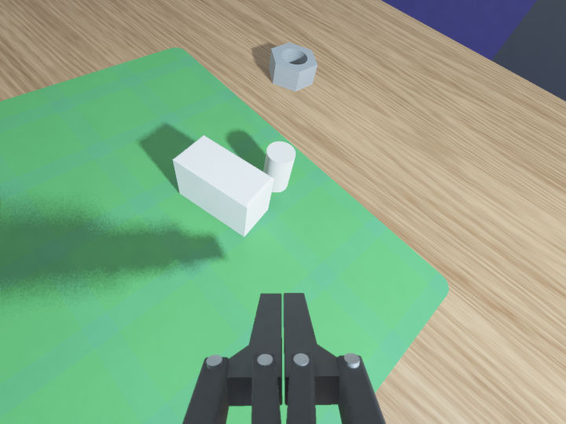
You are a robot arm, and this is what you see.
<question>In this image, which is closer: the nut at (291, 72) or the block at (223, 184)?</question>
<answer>The block.</answer>
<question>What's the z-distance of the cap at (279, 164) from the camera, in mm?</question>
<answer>195 millimeters.</answer>
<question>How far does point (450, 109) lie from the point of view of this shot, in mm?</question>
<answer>308 millimeters.</answer>
